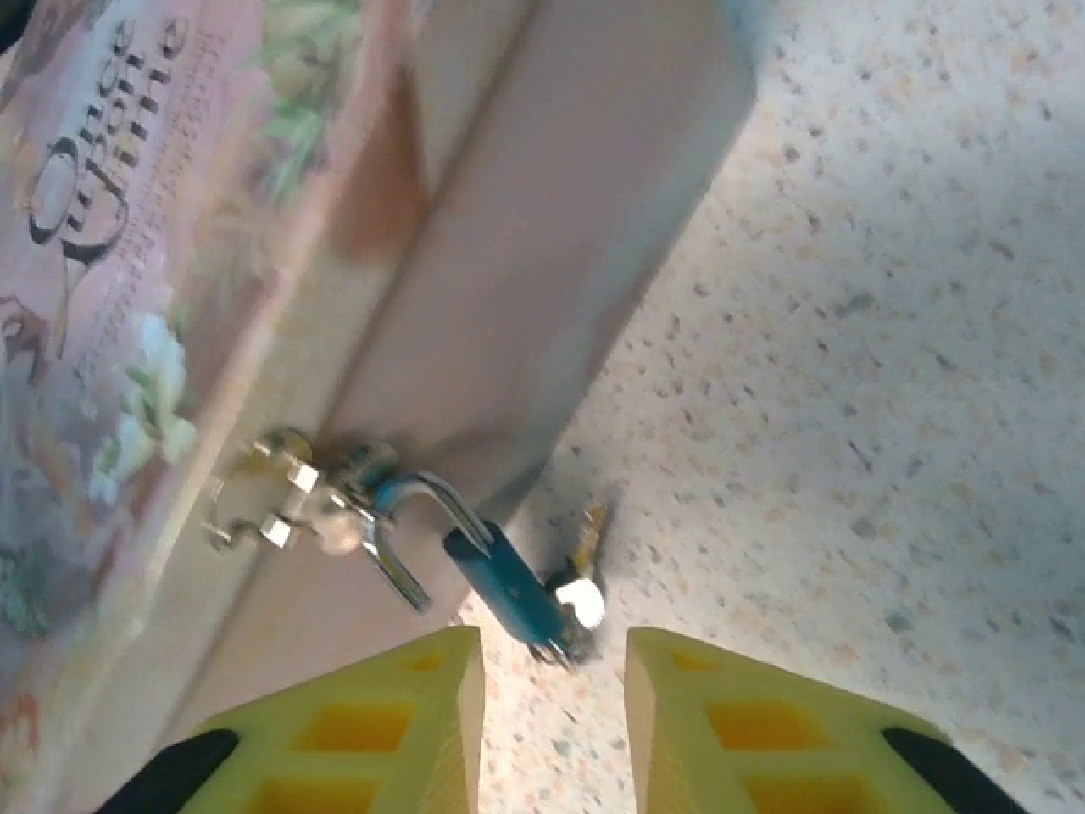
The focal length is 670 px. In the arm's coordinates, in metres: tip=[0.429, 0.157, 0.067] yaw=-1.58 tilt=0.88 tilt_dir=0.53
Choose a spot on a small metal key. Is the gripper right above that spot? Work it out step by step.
Small metal key: pixel (578, 599)
Going straight down, the gripper lands at: (697, 637)
Gap right in the picture ~ -0.027 m
Gap up in the picture ~ 0.008 m
Picture right, in the arm's axes = (cos(yaw), sin(yaw)) = (cos(-1.58), sin(-1.58)) = (-0.009, -1.000)
Picture up, in the arm's axes = (-sin(yaw), cos(yaw)) = (1.000, -0.009)
Move = gap right * picture right + gap up * picture up = -0.027 * (-0.009, -1.000) + 0.008 * (1.000, -0.009) = (0.008, 0.027) m
New position = tip + move = (0.429, 0.157) + (0.008, 0.027) = (0.437, 0.184) m
Length of the move = sqrt(0.008**2 + 0.027**2) = 0.028 m
Lined up (within 0.02 m)? 0.028 >= 0.02, so no
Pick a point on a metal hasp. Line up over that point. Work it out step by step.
Metal hasp: pixel (280, 492)
Going straight down, the gripper lands at: (697, 637)
Gap right in the picture ~ -0.042 m
Gap up in the picture ~ 0.025 m
Picture right, in the arm's axes = (cos(yaw), sin(yaw)) = (cos(-1.58), sin(-1.58)) = (-0.009, -1.000)
Picture up, in the arm's axes = (-sin(yaw), cos(yaw)) = (1.000, -0.009)
Move = gap right * picture right + gap up * picture up = -0.042 * (-0.009, -1.000) + 0.025 * (1.000, -0.009) = (0.025, 0.042) m
New position = tip + move = (0.429, 0.157) + (0.025, 0.042) = (0.454, 0.199) m
Length of the move = sqrt(0.025**2 + 0.042**2) = 0.049 m
Lined up already (within 0.02 m)? 0.049 >= 0.02, so no
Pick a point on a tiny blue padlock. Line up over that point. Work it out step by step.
Tiny blue padlock: pixel (506, 585)
Going straight down, the gripper lands at: (697, 637)
Gap right in the picture ~ -0.031 m
Gap up in the picture ~ 0.011 m
Picture right, in the arm's axes = (cos(yaw), sin(yaw)) = (cos(-1.58), sin(-1.58)) = (-0.009, -1.000)
Picture up, in the arm's axes = (-sin(yaw), cos(yaw)) = (1.000, -0.009)
Move = gap right * picture right + gap up * picture up = -0.031 * (-0.009, -1.000) + 0.011 * (1.000, -0.009) = (0.011, 0.031) m
New position = tip + move = (0.429, 0.157) + (0.011, 0.031) = (0.440, 0.188) m
Length of the move = sqrt(0.011**2 + 0.031**2) = 0.033 m
Lined up already (within 0.02 m)? 0.033 >= 0.02, so no
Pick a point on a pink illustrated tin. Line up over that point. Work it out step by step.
Pink illustrated tin: pixel (153, 289)
Going straight down, the gripper lands at: (697, 637)
Gap right in the picture ~ -0.064 m
Gap up in the picture ~ 0.061 m
Picture right, in the arm's axes = (cos(yaw), sin(yaw)) = (cos(-1.58), sin(-1.58)) = (-0.009, -1.000)
Picture up, in the arm's axes = (-sin(yaw), cos(yaw)) = (1.000, -0.009)
Move = gap right * picture right + gap up * picture up = -0.064 * (-0.009, -1.000) + 0.061 * (1.000, -0.009) = (0.062, 0.063) m
New position = tip + move = (0.429, 0.157) + (0.062, 0.063) = (0.491, 0.220) m
Length of the move = sqrt(0.062**2 + 0.063**2) = 0.088 m
Lined up already (within 0.02 m)? 0.088 >= 0.02, so no
